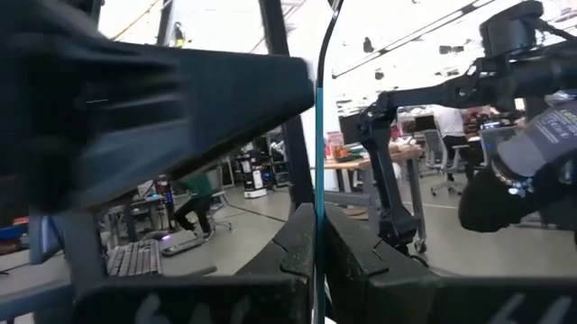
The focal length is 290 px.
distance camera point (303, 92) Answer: 11.5 centimeters
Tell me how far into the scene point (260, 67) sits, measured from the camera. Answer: 10.5 centimeters
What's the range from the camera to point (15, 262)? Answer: 89.2 centimeters
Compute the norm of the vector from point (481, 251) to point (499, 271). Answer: 37.0 centimeters
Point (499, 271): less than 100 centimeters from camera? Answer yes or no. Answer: no
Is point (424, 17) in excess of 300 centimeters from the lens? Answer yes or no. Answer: yes
